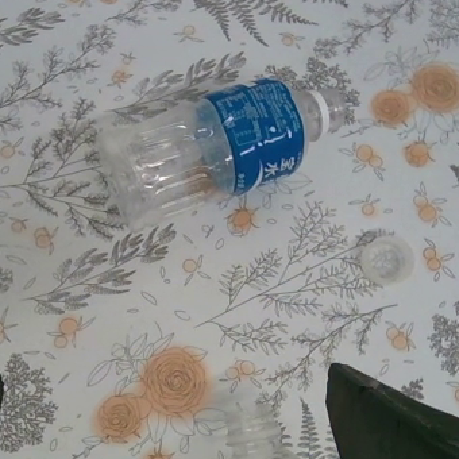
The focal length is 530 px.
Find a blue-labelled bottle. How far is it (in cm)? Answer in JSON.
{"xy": [232, 142], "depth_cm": 31.1}
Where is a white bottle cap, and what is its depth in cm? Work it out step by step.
Pixel: (388, 257)
Edges: (360, 267), (412, 252)
Size in the image = √((412 − 360)² + (267 − 252)²) = 54 px
Actual size ≈ 3.9 cm
Distance from the camera = focal length × actual size / size in the image = 530 × 3.9 / 54 = 38.3 cm
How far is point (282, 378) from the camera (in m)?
0.347
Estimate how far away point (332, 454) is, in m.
0.340
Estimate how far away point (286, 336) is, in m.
0.352
